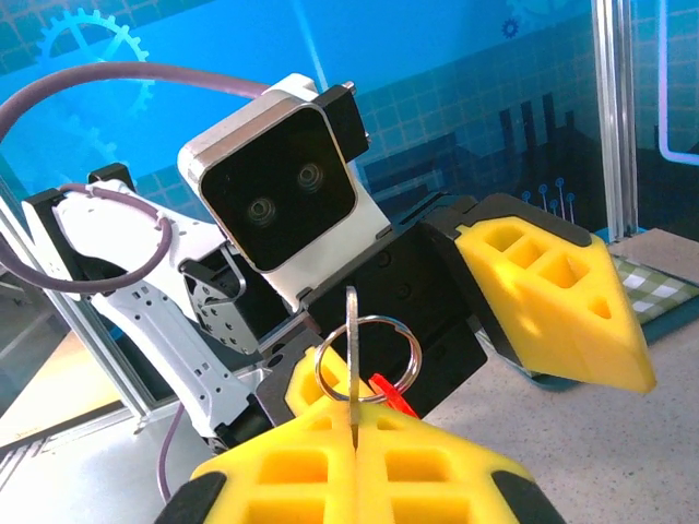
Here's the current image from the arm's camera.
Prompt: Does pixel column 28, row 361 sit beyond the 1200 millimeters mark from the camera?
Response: yes

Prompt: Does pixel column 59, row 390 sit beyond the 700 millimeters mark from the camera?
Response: yes

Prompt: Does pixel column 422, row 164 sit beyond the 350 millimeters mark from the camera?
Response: yes

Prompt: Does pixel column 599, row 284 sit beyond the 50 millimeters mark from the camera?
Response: yes

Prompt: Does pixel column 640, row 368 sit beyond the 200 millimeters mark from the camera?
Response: no

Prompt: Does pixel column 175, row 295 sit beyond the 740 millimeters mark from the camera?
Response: no

